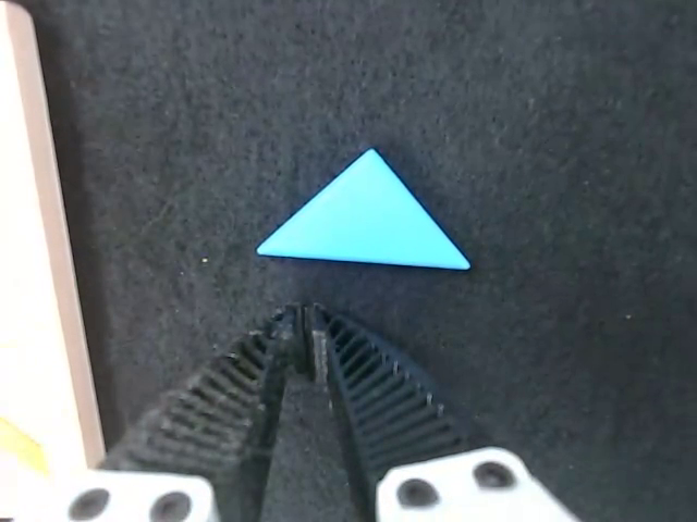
Depth of the point at (x=81, y=286) from the viewer (mm)? Leave out the unit. 123
Depth of the point at (x=649, y=313) from the viewer (mm)? Leave out the unit. 120
Depth of the point at (x=543, y=238) from the viewer (mm)? Leave out the unit. 117
Depth of the point at (x=603, y=390) from the viewer (mm)? Leave out the unit. 125
Depth of the point at (x=228, y=390) from the viewer (mm)? Leave out the unit. 96
